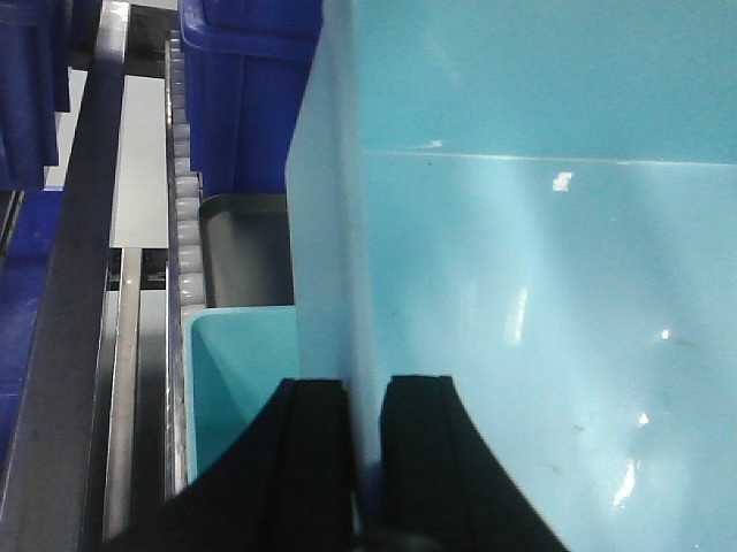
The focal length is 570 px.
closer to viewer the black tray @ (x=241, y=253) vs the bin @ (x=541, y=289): The bin
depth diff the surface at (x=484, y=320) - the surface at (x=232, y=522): 6 inches
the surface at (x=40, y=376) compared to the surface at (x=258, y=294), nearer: The surface at (x=40, y=376)
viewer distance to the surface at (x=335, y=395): 4 inches
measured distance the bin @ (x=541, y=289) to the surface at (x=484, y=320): 1 inch
